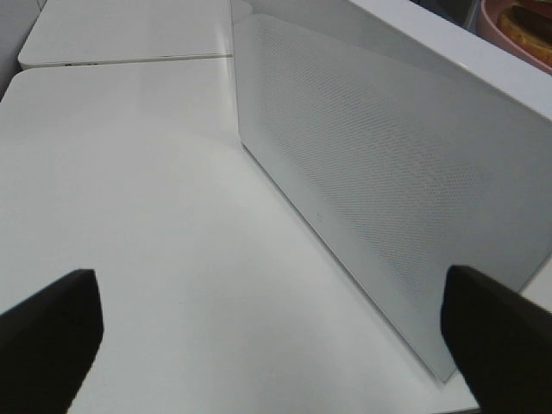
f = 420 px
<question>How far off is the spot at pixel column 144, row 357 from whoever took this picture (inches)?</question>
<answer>approx. 13.9 inches</answer>
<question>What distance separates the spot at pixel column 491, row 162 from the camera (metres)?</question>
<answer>approx. 0.205 metres</answer>
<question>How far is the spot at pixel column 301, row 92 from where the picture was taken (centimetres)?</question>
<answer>approx. 34.1 centimetres</answer>
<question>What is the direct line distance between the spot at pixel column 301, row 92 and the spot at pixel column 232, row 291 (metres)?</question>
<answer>approx. 0.190 metres</answer>
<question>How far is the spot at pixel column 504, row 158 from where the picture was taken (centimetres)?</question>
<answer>approx. 19.7 centimetres</answer>
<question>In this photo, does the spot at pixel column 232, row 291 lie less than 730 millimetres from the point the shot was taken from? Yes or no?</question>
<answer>yes</answer>
